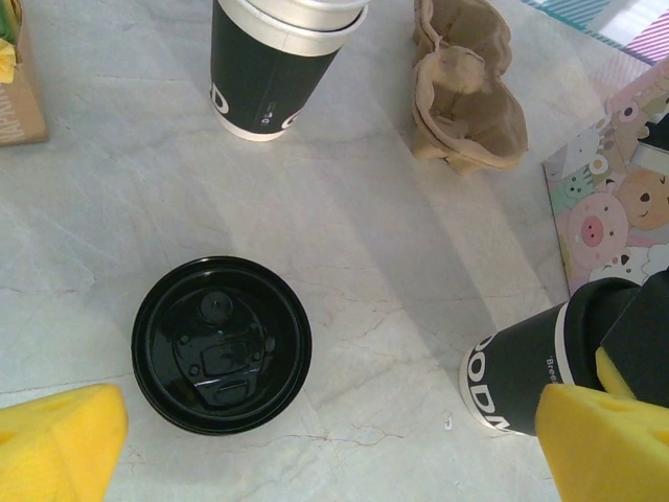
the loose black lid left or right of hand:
left
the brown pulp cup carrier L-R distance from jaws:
right: 123 mm
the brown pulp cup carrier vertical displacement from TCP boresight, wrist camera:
up: 39 mm
